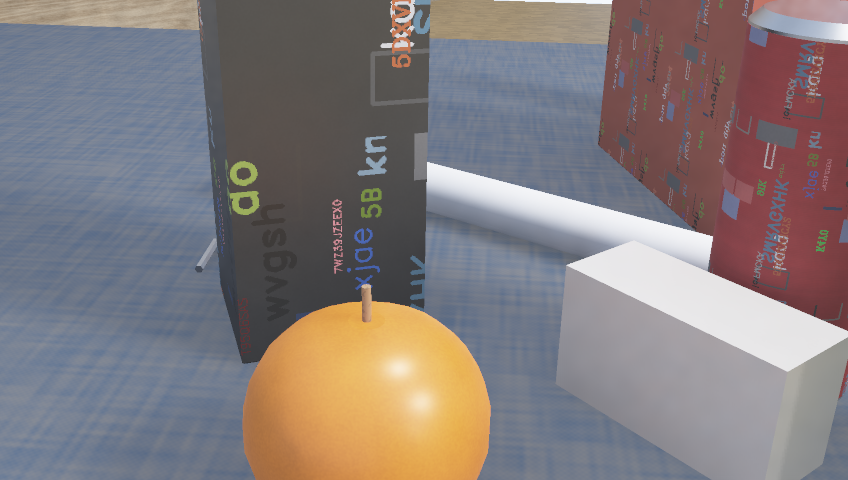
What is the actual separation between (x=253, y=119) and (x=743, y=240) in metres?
0.17

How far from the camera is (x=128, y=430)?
0.30 metres

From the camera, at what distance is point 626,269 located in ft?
1.02

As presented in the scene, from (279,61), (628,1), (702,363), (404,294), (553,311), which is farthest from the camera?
(628,1)

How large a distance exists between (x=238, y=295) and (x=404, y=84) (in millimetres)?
96

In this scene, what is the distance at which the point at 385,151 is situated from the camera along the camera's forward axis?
0.33 metres

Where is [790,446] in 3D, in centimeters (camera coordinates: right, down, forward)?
(10.9, 6.1, 27.3)

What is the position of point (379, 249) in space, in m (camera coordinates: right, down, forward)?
(-0.016, 0.004, 0.340)

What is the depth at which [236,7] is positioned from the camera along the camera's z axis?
0.951ft

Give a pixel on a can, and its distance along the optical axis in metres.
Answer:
(789,162), 0.282 metres

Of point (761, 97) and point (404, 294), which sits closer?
point (761, 97)

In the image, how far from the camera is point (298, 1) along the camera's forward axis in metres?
0.29

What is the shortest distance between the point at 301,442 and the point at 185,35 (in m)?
0.72

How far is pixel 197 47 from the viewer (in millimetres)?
826

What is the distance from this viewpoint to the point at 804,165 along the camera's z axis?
0.28 meters

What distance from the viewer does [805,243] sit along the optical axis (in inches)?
11.37

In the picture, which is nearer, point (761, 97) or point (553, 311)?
point (761, 97)

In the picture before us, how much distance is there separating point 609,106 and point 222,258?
289 mm
